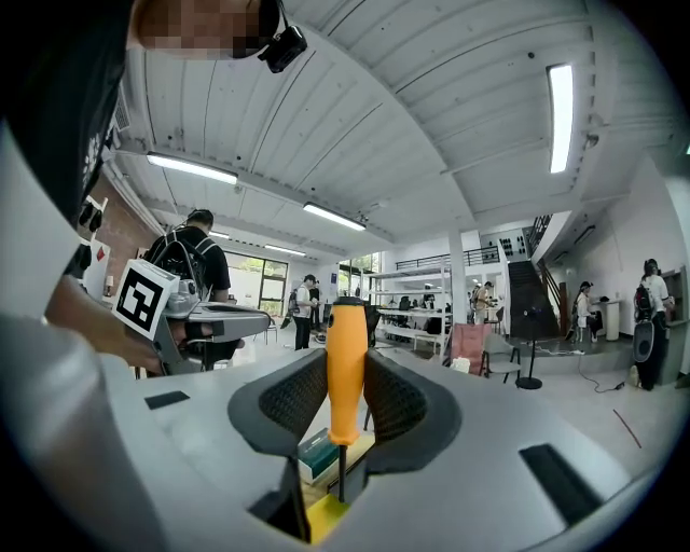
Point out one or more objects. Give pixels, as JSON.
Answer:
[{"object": "yellow-lined open container", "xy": [325, 522]}]

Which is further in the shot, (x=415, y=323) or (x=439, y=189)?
(x=415, y=323)

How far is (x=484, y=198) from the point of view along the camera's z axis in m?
2.11

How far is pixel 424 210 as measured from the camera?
2831mm

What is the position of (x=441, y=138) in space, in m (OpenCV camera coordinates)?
(1.033, -1.451, 1.332)

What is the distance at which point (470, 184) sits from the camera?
1.91 meters

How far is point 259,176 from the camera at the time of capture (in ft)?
6.97

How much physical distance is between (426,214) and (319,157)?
222.1cm

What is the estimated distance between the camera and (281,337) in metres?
4.60

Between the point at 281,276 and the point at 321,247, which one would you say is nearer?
the point at 321,247

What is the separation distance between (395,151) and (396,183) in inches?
24.14

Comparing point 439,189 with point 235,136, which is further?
point 439,189

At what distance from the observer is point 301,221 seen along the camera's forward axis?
370.4 centimetres

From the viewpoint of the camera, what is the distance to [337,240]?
192.01 inches

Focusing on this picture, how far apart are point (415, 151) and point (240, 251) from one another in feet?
20.68

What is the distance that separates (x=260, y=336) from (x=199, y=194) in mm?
4127

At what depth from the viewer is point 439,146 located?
143.3 cm

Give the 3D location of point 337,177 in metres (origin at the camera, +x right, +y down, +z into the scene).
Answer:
(-0.116, -1.383, 2.191)
